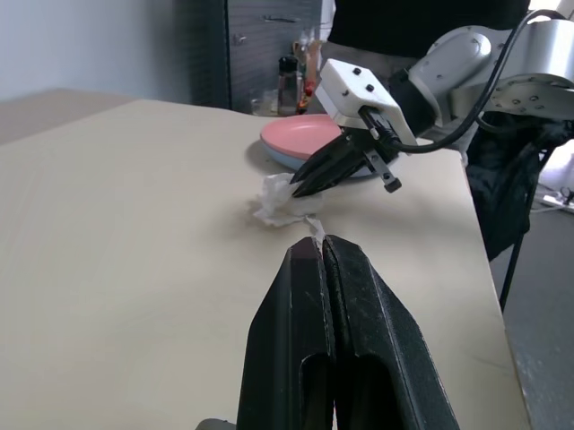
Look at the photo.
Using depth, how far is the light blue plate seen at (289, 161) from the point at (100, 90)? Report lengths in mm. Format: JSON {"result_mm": 655}
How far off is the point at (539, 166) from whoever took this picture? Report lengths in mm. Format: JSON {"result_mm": 936}
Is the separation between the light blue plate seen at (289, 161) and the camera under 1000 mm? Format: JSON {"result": true}
